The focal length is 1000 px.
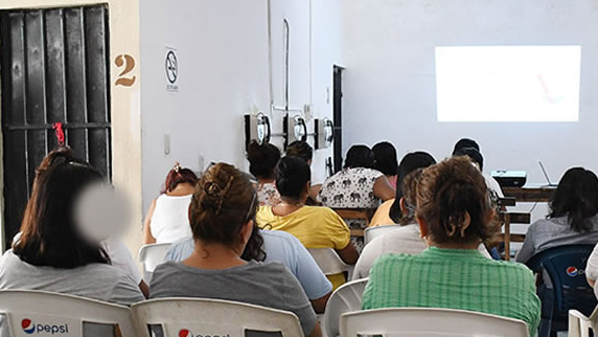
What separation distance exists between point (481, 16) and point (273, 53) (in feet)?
13.6

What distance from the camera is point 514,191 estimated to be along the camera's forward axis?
736 cm

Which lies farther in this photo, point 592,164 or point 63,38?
point 592,164

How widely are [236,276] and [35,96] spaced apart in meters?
3.76

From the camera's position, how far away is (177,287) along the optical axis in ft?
8.41

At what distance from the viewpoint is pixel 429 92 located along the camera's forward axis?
1148cm

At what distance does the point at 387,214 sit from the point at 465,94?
720 centimetres

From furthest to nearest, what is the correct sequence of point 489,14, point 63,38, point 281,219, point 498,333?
point 489,14
point 63,38
point 281,219
point 498,333

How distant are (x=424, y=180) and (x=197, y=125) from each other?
3939 millimetres

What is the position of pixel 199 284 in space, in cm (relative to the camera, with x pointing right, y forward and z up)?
(-25, 254, -29)

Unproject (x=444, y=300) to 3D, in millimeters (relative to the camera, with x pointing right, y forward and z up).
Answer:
(365, 2467, -330)

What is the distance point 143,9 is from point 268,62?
7.72 ft

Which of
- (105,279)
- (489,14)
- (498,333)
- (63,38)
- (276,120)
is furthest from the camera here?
(489,14)

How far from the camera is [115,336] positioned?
106 inches

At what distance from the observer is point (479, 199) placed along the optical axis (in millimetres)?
2511

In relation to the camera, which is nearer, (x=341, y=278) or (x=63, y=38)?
(x=341, y=278)

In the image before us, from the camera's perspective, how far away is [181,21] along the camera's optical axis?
620cm

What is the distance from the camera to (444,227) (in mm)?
2505

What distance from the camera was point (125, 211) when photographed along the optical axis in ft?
10.3

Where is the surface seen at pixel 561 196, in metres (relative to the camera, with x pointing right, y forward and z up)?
(1.13, 4.25, -0.12)

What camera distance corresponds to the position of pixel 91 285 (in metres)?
2.75

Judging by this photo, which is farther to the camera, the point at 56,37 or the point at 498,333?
the point at 56,37

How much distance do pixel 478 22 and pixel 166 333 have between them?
950 centimetres
